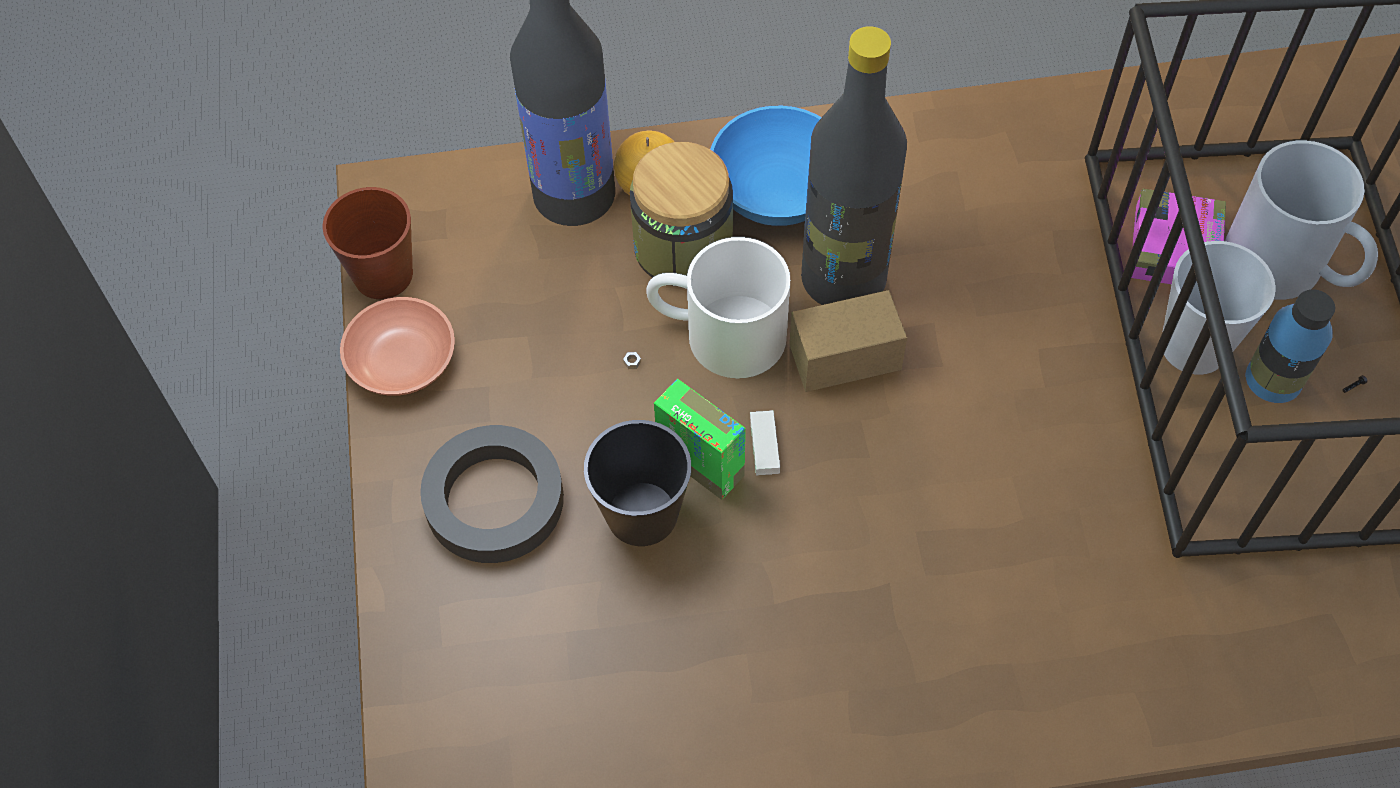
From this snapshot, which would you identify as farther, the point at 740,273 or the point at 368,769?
the point at 740,273

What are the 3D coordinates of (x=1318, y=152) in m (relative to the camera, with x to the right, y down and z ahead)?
(0.523, -0.204, 1.388)

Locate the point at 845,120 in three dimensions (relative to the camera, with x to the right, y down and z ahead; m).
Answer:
(0.111, -0.208, 1.252)

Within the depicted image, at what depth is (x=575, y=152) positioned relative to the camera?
139.7 centimetres

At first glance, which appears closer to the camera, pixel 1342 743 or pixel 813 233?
pixel 1342 743

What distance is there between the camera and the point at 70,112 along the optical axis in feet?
7.695

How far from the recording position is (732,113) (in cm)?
233.0

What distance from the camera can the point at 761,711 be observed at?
1256 millimetres

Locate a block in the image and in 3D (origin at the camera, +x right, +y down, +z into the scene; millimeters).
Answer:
[764, 443], at (53, 41, 1359)

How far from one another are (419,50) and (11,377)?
115.1 centimetres

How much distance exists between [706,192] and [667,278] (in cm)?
8.0

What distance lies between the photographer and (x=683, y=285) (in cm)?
136.5

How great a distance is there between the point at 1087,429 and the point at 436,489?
0.542 meters

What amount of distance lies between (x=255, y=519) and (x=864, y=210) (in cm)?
102.5

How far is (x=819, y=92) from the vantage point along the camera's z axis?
2347mm

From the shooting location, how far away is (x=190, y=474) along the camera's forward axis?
191.1 centimetres

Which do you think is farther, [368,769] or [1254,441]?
[368,769]

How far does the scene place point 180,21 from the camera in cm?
243.0
